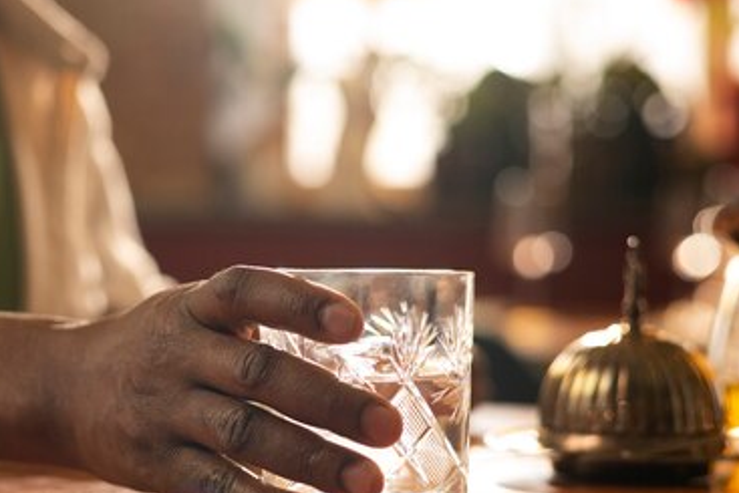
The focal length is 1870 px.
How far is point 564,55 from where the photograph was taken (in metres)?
6.15

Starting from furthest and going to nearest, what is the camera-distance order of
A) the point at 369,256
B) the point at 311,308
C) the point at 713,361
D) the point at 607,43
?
the point at 607,43
the point at 369,256
the point at 713,361
the point at 311,308

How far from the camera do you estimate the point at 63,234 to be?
2.04 m

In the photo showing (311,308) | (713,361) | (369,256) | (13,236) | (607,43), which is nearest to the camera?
(311,308)

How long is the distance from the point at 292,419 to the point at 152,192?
4375mm

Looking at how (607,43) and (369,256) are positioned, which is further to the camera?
(607,43)

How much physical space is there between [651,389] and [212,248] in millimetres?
4056

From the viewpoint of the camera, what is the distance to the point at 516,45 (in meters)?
6.24

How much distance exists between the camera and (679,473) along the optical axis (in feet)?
3.57

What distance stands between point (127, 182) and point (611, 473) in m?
4.16

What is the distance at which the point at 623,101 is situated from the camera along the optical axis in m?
5.34

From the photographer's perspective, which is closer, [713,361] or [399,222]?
[713,361]

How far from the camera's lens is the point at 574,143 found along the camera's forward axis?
5306 mm

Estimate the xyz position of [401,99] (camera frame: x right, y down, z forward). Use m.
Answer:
(0.09, -0.43, 5.54)

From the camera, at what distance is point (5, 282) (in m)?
2.01

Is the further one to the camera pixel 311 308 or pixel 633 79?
pixel 633 79

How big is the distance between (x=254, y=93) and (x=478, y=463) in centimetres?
435

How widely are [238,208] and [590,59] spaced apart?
1.55 m

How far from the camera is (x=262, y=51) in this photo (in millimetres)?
5686

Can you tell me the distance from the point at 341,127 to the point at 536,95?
0.58 meters

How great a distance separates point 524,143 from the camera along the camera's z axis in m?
5.42

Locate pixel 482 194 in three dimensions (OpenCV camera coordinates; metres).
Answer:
(0.32, -0.15, 5.36)

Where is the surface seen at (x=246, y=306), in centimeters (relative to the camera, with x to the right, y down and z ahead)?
(-5, 3, 83)
